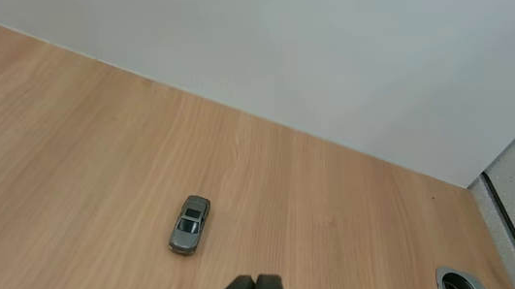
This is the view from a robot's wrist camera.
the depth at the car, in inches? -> 14.0 in
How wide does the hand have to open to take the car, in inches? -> 1.0 in
